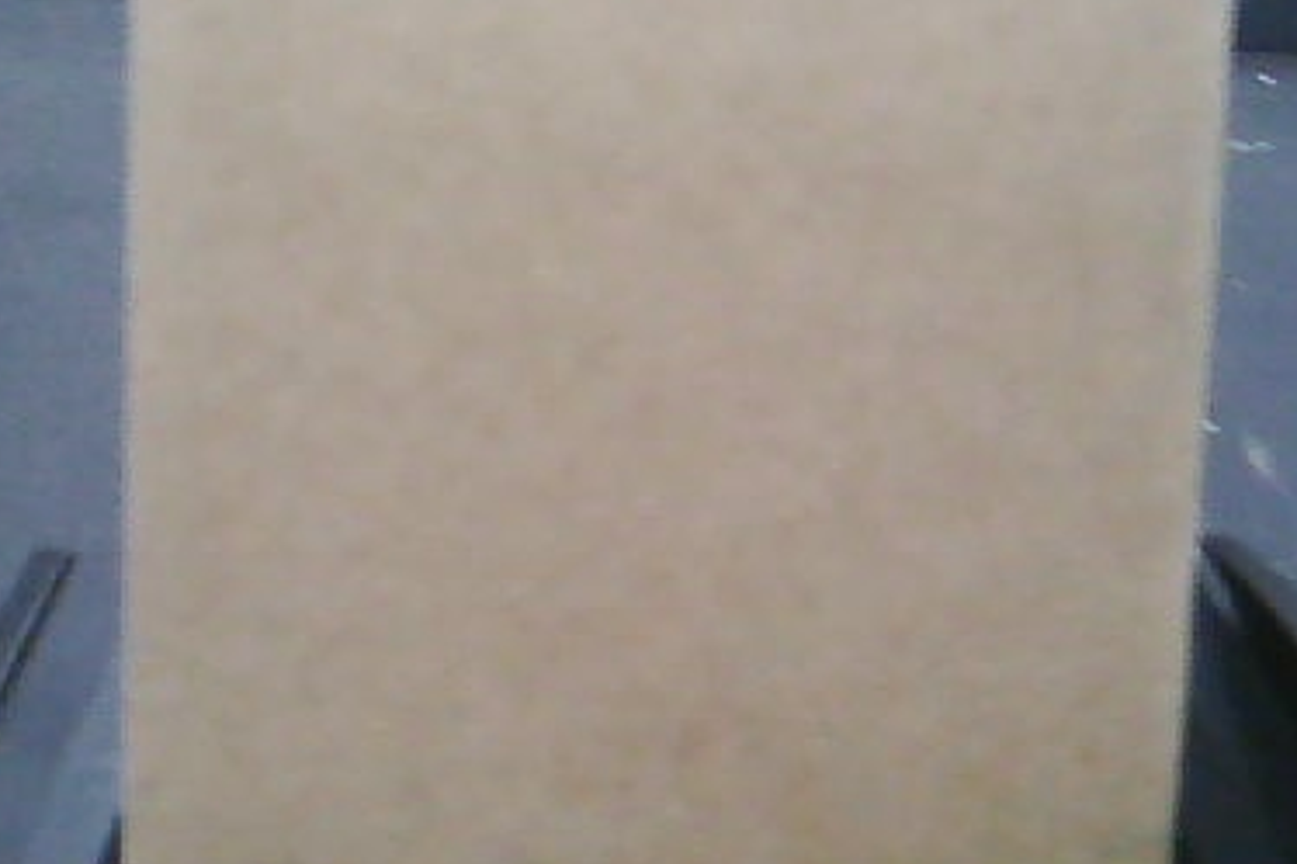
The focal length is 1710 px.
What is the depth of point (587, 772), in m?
0.08
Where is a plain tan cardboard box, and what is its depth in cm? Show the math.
Location: (681, 251)
Edge pixels: (130, 242), (1216, 249)
Size in the image = sqrt((1216 - 130)^2 + (249 - 242)^2) = 1086 px
Actual size: about 5.2 cm
Depth = focal length * actual size / size in the image = 1710 * 5.2 / 1086 = 8.2 cm
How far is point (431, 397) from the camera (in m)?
0.08
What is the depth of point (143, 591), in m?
0.08
